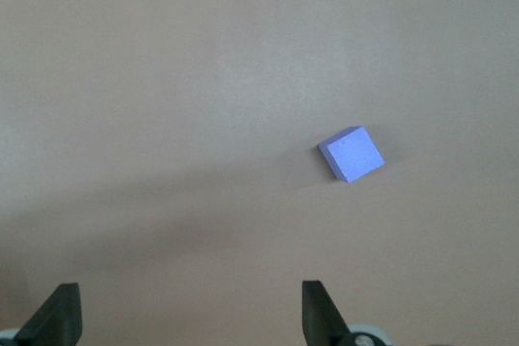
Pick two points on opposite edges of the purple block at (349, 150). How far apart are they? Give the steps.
True size ≈ 6.7 cm
Edge pixels: (339, 133), (363, 174)
Apparent size = √((363 - 339)² + (174 - 133)²) = 48 px
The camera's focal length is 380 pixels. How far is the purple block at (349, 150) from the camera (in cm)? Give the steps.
Depth = focal length · true size / apparent size = 380 · 6.7 / 48 = 53.0 cm
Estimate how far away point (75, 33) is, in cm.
59.0
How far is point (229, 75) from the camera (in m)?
0.584
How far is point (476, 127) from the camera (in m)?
0.572
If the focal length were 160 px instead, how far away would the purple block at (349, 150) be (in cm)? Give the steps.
Depth = focal length · true size / apparent size = 160 · 6.7 / 48 = 22.3 cm
